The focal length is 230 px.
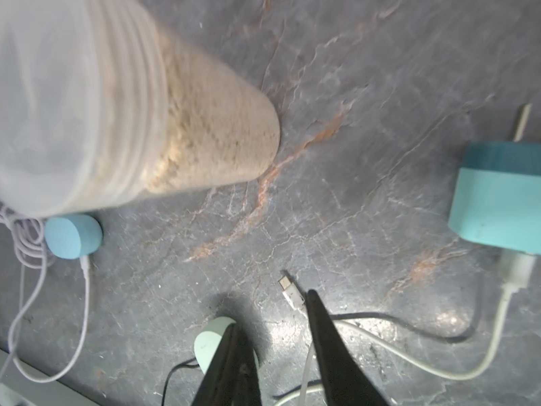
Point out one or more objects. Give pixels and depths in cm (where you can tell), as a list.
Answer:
- white cable [495,337]
- teal charger [523,207]: 9.9 cm

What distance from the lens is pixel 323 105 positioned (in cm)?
17.0

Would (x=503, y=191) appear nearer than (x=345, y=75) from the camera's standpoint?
Yes

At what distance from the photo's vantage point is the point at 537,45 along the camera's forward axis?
13.5 cm

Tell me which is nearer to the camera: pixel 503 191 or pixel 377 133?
pixel 503 191

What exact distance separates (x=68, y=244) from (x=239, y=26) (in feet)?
0.78

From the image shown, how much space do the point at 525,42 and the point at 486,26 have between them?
2.4cm

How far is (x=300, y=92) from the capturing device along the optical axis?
0.17 meters

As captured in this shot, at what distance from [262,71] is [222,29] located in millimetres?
54

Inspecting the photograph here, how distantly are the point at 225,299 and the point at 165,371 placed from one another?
83 mm

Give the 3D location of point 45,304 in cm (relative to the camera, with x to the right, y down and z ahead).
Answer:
(-23.8, 10.0, 24.6)

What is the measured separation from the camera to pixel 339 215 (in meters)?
0.17

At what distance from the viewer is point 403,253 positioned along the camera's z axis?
154 mm

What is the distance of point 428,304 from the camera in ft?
0.49

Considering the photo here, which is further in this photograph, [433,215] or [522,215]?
[433,215]

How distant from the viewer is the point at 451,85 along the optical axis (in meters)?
0.15

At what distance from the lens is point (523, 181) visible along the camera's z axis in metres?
0.10

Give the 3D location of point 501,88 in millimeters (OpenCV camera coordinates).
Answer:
(146, -67, 139)
